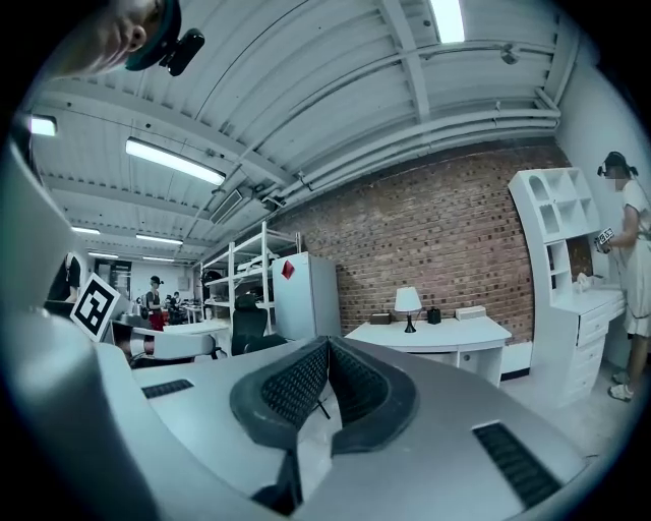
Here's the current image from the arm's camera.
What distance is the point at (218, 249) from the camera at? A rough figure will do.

About 161 inches from the camera.

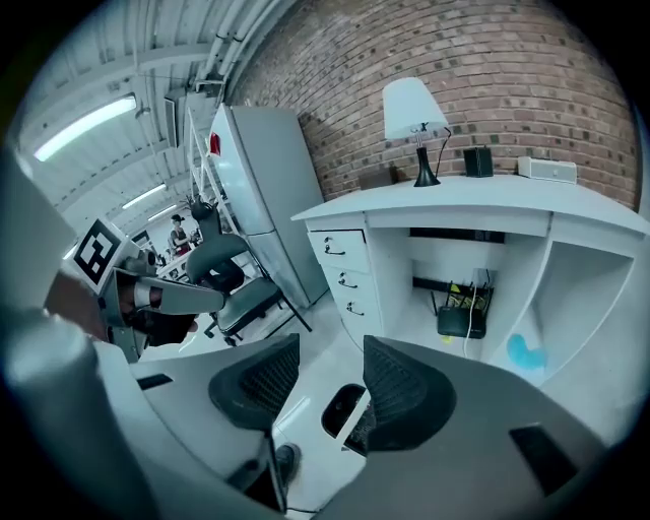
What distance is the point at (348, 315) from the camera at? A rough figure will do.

About 36 inches from the camera.

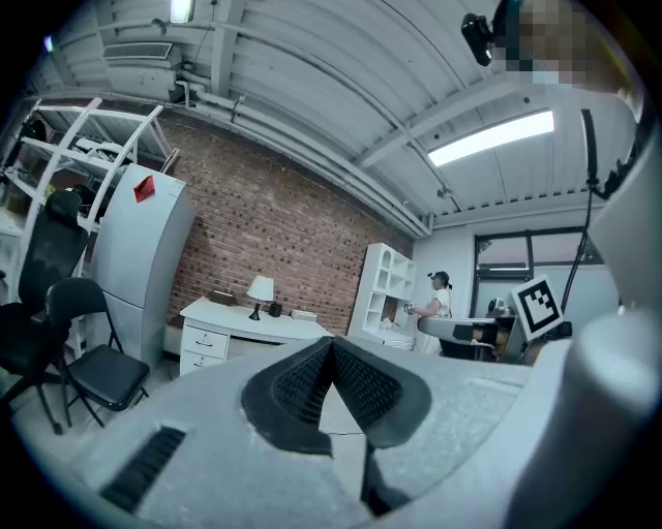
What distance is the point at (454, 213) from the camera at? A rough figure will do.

About 95 inches from the camera.

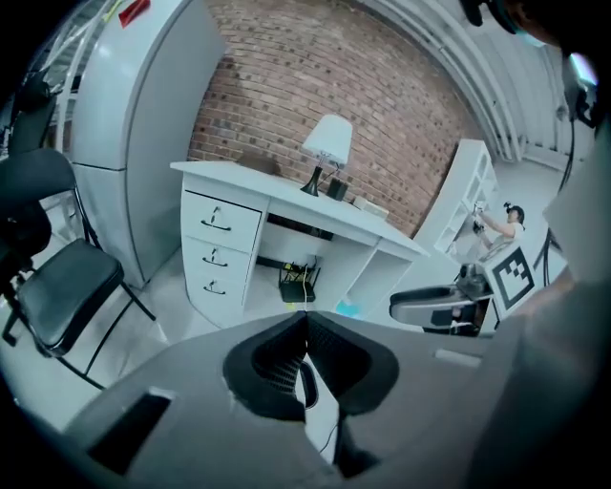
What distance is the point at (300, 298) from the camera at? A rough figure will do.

About 40 inches from the camera.

